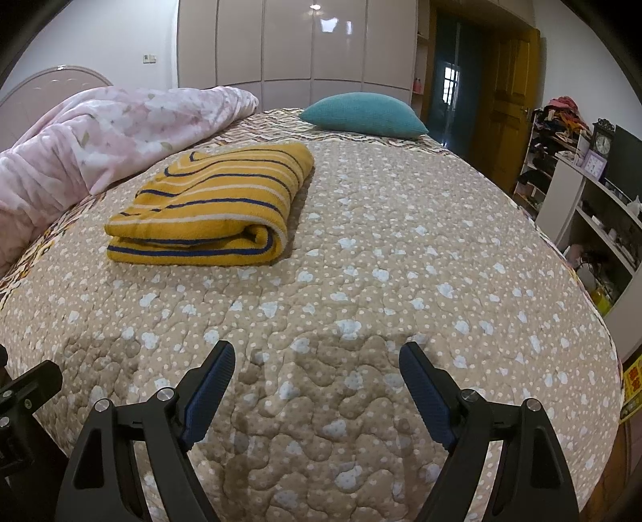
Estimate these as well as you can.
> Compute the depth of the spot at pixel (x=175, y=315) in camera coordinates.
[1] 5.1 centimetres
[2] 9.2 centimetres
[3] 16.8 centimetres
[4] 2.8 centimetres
3
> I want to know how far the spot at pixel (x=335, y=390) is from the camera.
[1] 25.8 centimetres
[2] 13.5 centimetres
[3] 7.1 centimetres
2
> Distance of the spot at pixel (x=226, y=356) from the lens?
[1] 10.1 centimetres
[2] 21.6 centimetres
1
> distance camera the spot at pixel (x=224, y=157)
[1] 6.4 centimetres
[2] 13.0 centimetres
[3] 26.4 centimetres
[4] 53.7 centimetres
3
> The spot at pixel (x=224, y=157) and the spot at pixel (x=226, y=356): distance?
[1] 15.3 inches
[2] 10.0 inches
2
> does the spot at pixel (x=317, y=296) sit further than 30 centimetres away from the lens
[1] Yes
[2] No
2
